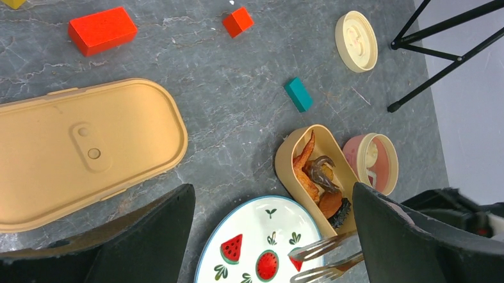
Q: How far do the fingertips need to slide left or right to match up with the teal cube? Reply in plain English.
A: Roughly 3.3 centimetres to the right.
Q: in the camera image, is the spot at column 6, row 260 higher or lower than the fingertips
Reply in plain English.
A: The spot at column 6, row 260 is lower in the camera image.
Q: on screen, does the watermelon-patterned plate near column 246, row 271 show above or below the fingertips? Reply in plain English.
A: The watermelon-patterned plate near column 246, row 271 appears below the fingertips in the 2D image.
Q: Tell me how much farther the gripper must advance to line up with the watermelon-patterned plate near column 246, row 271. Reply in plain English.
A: I'd say 2.6 centimetres.
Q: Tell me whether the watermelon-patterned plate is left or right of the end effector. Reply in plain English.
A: I'm going with left.
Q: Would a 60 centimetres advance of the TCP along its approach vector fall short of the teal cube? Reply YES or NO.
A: NO
